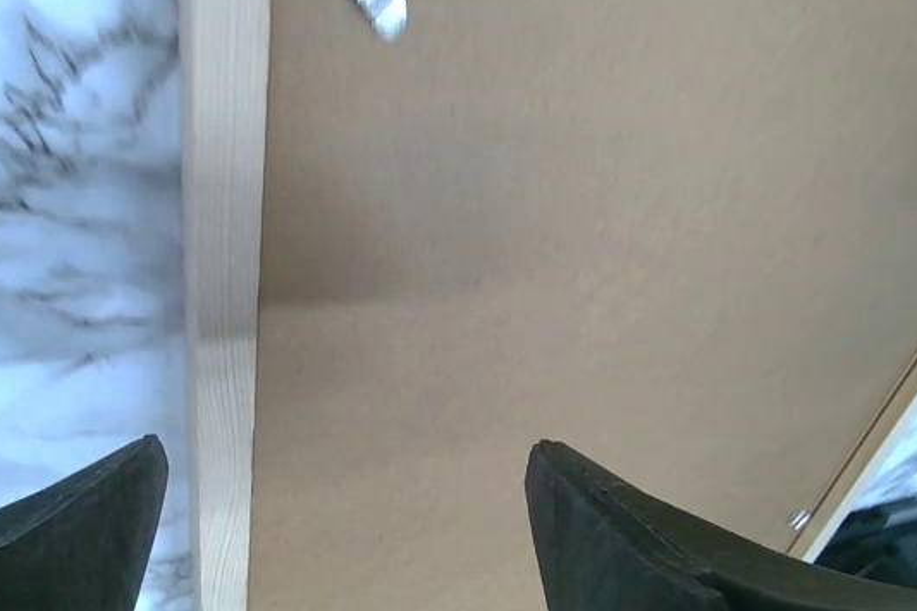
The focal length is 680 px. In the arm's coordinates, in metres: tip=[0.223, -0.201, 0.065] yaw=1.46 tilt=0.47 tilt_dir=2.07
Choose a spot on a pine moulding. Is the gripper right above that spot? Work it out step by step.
Pine moulding: pixel (222, 384)
Where the gripper would land: (284, 343)
Gap right in the image ≈ -0.020 m
Gap up in the image ≈ -0.001 m
Image right, in the arm's axes = (cos(yaw), sin(yaw)) = (cos(1.46), sin(1.46)) = (0.111, 0.994)
Image up, in the arm's axes = (-sin(yaw), cos(yaw)) = (-0.994, 0.111)
Move = gap right * image right + gap up * image up = -0.020 * (0.111, 0.994) + (-0.001) * (-0.994, 0.111) = (-0.001, -0.020) m
Goal = tip + move = (0.223, -0.201) + (-0.001, -0.020) = (0.222, -0.221) m
Length of the move = sqrt((-0.001)^2 + (-0.020)^2) = 0.02002 m
Lined up (within 0.02 m)? 0.02002 >= 0.02, so no
